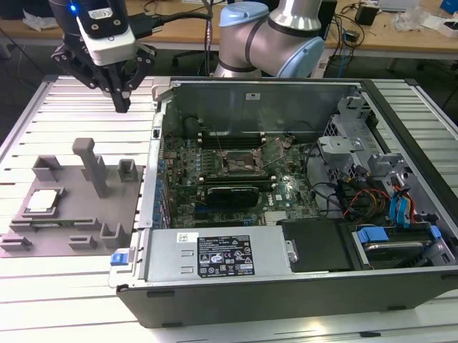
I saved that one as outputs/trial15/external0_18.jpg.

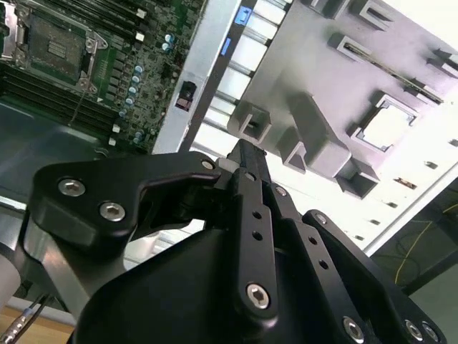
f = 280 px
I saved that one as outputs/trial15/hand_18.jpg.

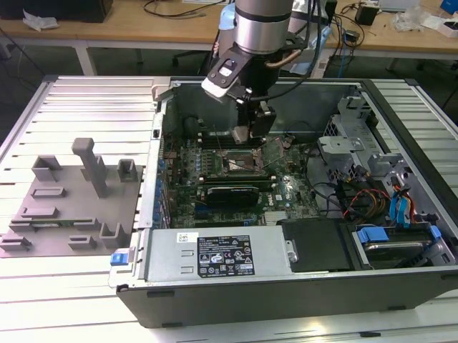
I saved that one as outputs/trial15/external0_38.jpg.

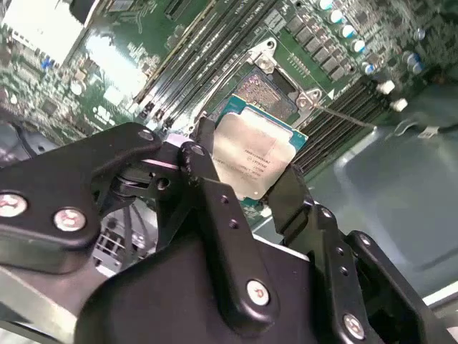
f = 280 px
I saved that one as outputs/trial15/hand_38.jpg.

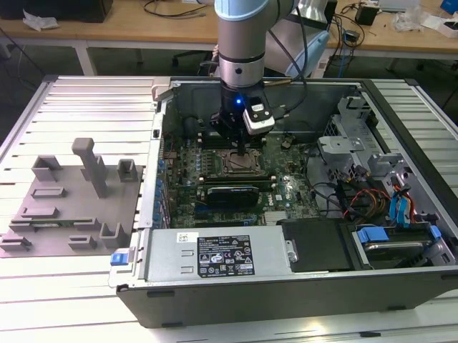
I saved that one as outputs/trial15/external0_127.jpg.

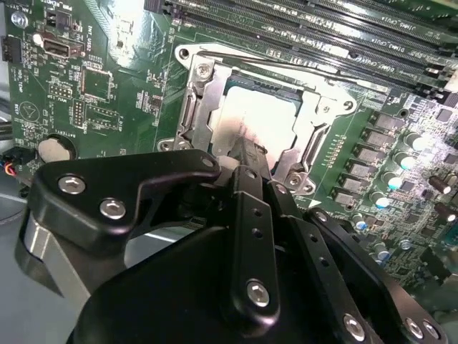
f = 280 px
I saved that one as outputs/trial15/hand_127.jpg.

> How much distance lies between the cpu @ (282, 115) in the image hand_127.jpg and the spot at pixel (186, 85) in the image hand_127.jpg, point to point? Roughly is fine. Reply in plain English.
The vector from the cpu @ (282, 115) in the image hand_127.jpg to the spot at pixel (186, 85) in the image hand_127.jpg has a length of 6 centimeters.
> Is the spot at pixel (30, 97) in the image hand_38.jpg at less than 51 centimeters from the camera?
yes
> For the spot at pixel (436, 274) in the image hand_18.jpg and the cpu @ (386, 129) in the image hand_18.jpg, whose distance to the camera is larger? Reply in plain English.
Given the spot at pixel (436, 274) in the image hand_18.jpg and the cpu @ (386, 129) in the image hand_18.jpg, the farther one from the lens is the spot at pixel (436, 274) in the image hand_18.jpg.
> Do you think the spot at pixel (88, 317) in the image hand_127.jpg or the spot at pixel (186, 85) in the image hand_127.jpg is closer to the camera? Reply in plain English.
From the camera's viewpoint, the closer of the spot at pixel (88, 317) in the image hand_127.jpg and the spot at pixel (186, 85) in the image hand_127.jpg is the spot at pixel (88, 317) in the image hand_127.jpg.
